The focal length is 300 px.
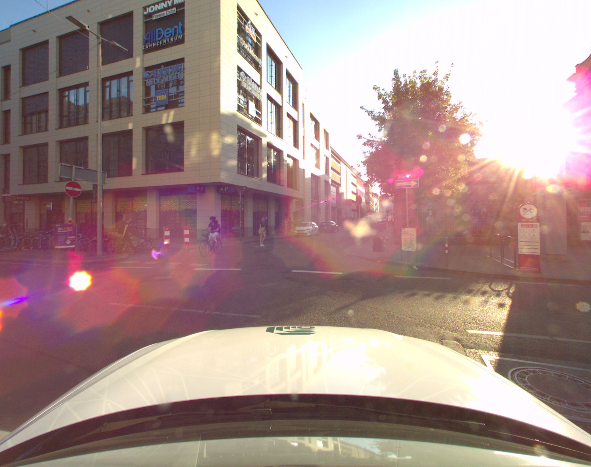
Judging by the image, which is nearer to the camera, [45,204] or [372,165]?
[372,165]

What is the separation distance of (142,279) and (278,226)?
81.7ft

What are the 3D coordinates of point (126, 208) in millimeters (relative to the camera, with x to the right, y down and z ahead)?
(-13669, -1998, 23643)

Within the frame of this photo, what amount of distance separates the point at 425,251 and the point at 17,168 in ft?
110

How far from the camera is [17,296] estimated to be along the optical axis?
6.09 metres

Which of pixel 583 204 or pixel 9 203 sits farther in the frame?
pixel 9 203

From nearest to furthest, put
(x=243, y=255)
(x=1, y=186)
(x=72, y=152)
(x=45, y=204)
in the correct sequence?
(x=243, y=255)
(x=45, y=204)
(x=1, y=186)
(x=72, y=152)

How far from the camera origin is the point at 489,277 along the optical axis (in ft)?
29.8

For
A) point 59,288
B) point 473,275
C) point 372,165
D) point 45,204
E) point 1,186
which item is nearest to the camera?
point 59,288

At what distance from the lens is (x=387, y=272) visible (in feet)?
30.5

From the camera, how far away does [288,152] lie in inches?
1176

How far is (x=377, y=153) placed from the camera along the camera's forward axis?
17.2m

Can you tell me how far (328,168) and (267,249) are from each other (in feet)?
132

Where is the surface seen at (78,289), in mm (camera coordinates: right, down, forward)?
(-4877, 1234, 6643)

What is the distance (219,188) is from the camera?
2052cm

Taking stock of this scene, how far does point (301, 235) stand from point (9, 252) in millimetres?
20310

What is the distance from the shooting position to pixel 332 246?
17644 millimetres

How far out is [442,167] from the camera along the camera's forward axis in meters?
15.8

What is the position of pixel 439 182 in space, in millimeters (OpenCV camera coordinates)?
(8235, -2920, 17203)

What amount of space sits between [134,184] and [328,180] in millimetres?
36385

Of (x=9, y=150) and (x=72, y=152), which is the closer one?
(x=9, y=150)

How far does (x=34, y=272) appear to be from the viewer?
28.7 feet

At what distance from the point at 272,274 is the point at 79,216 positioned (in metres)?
25.9
